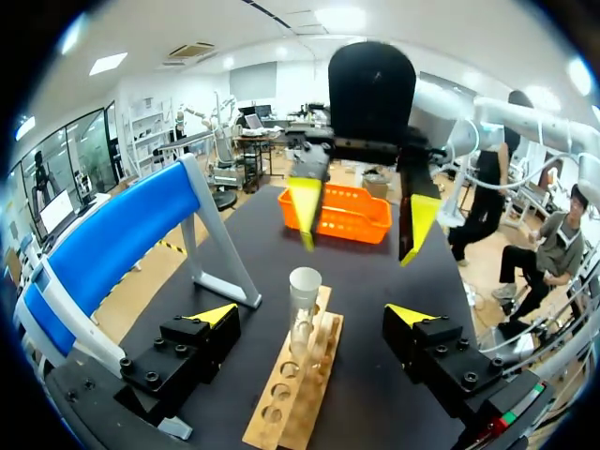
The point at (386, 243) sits 20.2 inches from the camera.
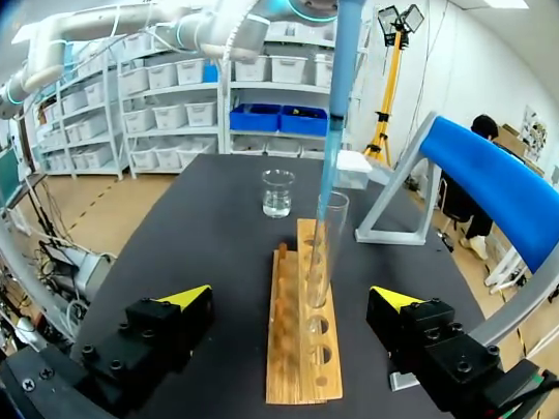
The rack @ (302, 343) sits 6.6 inches from the camera.
